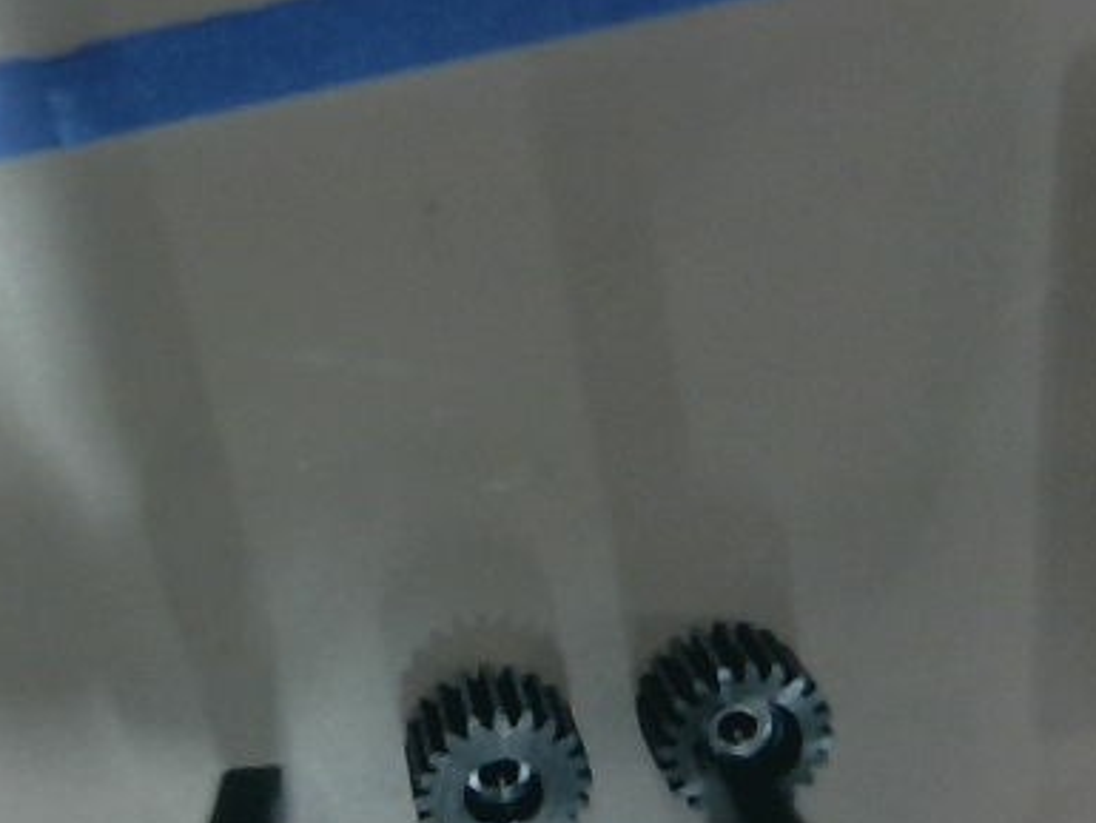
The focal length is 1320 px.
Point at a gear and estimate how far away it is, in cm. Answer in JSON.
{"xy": [502, 778], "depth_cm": 16.0}
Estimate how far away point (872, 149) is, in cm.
14.8
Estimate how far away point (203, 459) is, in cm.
15.2
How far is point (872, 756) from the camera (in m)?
0.17
